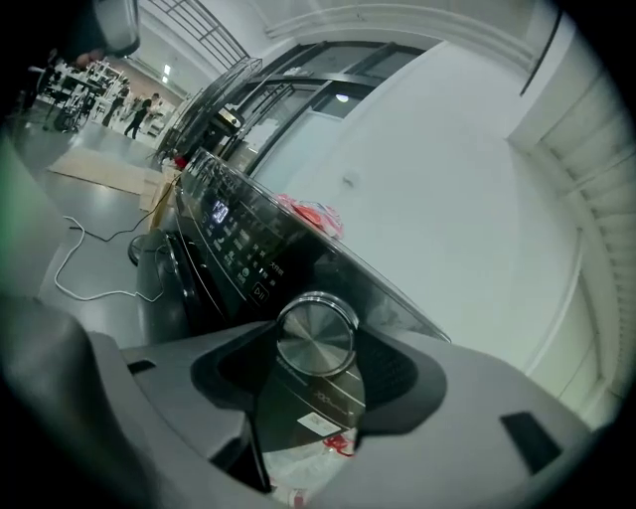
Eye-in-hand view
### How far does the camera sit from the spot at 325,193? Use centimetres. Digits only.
96

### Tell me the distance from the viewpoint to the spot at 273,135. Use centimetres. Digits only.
155

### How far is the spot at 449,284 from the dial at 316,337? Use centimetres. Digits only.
92

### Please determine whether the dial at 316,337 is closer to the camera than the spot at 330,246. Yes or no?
Yes

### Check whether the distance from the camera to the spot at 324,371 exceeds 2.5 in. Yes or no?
Yes

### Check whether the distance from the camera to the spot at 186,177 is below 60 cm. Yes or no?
Yes

